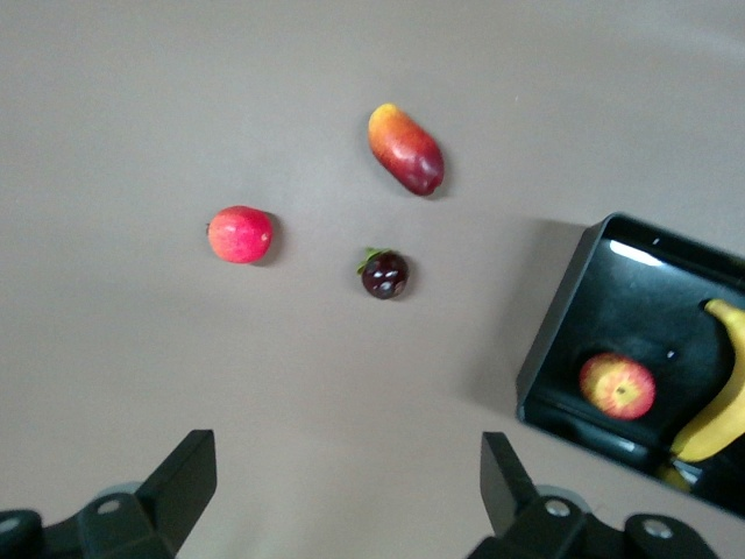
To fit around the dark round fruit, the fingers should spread 5.7 cm.
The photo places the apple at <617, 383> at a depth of 49.4 cm.
